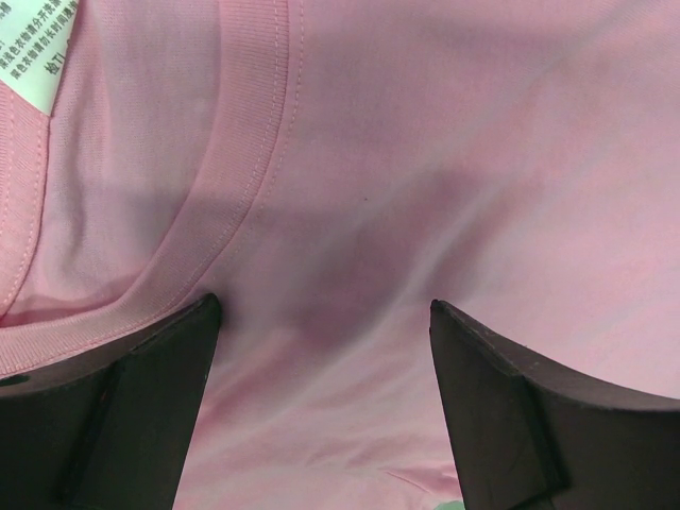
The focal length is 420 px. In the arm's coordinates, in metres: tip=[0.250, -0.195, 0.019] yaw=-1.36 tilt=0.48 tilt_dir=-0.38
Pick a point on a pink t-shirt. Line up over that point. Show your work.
Pink t-shirt: pixel (332, 165)
Where the gripper would land: (315, 290)
Error right in the image ≈ 0.005 m
Error up in the image ≈ 0.049 m
Image right, in the arm's axes = (cos(yaw), sin(yaw)) = (cos(-1.36), sin(-1.36)) = (0.209, -0.978)
Image up, in the arm's axes = (-sin(yaw), cos(yaw)) = (0.978, 0.209)
Move = error right × image right + error up × image up = 0.005 × (0.209, -0.978) + 0.049 × (0.978, 0.209) = (0.049, 0.005) m
New position = tip + move = (0.250, -0.195) + (0.049, 0.005) = (0.299, -0.190) m
Distance to move = √(0.049² + 0.005²) = 0.049 m
Lined up before moving (within 0.02 m)? 0.049 ≥ 0.02, so no
